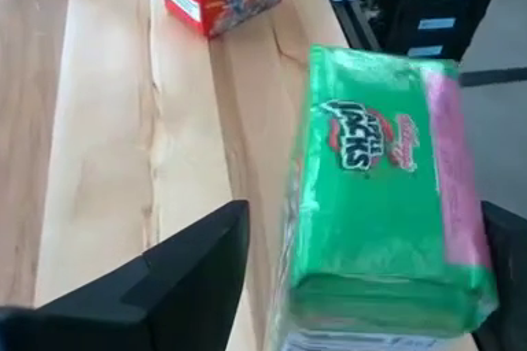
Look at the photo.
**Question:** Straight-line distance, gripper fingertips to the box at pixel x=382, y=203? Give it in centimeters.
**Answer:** 1.9 cm

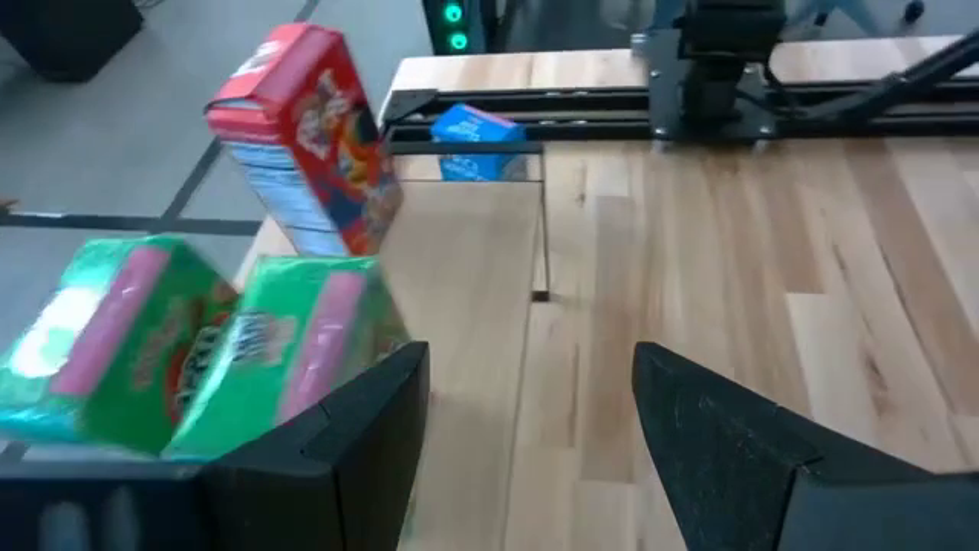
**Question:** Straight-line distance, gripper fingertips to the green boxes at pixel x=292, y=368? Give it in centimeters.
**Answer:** 7.4 cm

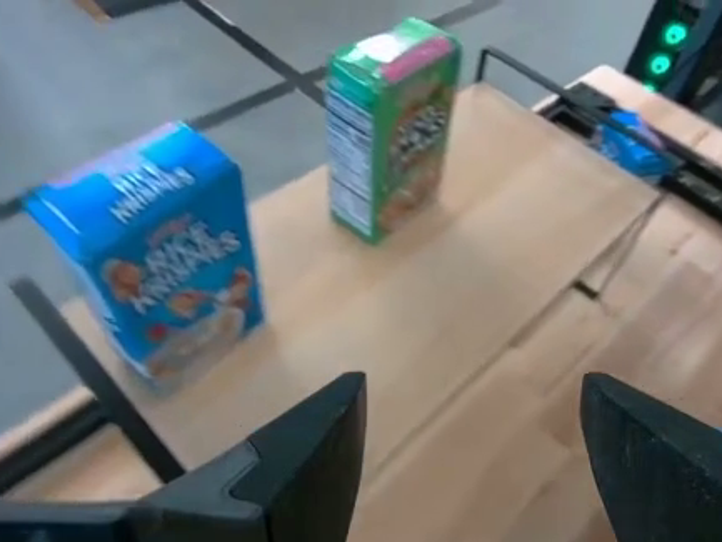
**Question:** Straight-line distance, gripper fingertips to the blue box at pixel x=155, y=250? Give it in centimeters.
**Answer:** 17.3 cm

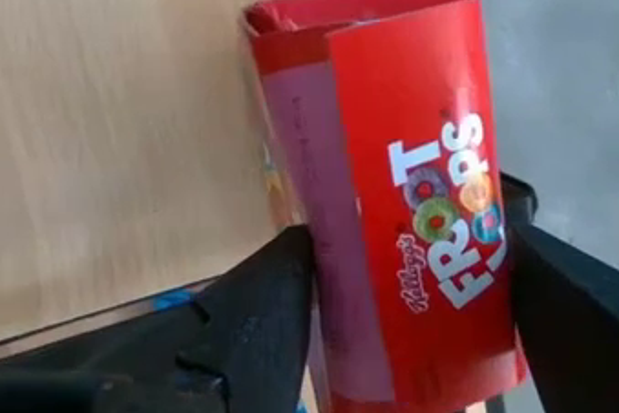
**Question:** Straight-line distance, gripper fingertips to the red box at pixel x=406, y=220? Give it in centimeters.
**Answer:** 2.0 cm

